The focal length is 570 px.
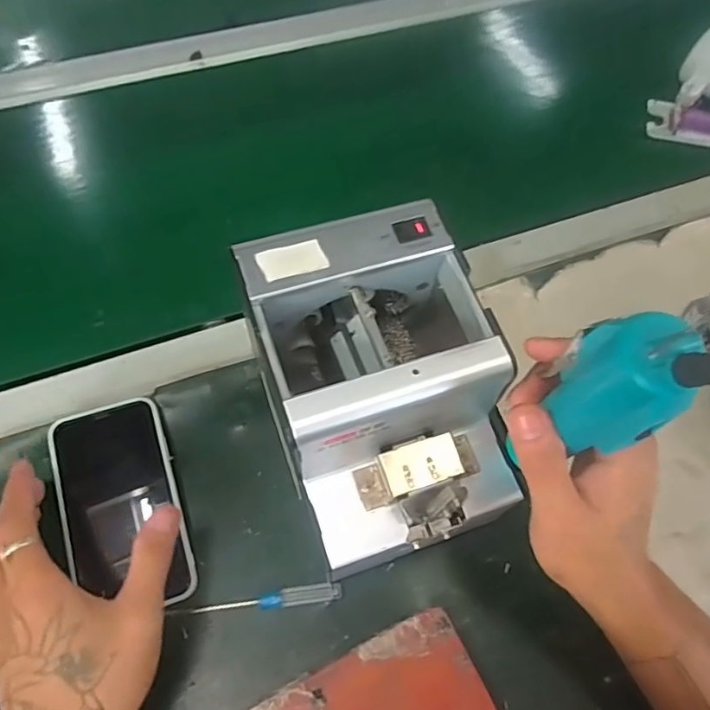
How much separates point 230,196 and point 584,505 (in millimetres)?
455

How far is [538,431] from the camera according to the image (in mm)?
271

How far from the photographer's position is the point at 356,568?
14.99 inches

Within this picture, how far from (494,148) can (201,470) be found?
0.418 m

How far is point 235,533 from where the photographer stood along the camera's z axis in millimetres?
398

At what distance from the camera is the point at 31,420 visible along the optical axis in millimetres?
428

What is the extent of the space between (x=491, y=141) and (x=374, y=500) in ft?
1.342

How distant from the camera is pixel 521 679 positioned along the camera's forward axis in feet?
1.234

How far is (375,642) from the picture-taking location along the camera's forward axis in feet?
1.078

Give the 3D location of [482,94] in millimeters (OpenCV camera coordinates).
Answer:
(125, -245, 561)

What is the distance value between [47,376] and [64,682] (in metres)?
0.237

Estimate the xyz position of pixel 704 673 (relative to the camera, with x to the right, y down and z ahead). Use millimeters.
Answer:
(193, 176, 294)

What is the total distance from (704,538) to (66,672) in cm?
42.3

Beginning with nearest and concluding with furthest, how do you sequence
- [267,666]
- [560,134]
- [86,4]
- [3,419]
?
[267,666]
[3,419]
[560,134]
[86,4]

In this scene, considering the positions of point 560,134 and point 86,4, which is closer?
point 560,134

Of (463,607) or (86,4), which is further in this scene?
(86,4)

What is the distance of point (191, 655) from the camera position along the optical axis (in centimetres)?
36.1

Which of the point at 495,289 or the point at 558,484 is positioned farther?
the point at 495,289

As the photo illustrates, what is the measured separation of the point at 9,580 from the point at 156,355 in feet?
0.651

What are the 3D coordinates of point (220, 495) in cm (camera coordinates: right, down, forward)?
(-9.3, 10.2, 40.7)

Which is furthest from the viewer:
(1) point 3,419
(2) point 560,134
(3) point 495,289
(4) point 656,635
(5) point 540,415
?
(2) point 560,134

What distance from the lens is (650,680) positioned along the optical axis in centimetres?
30.0

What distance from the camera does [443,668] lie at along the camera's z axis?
0.323 metres
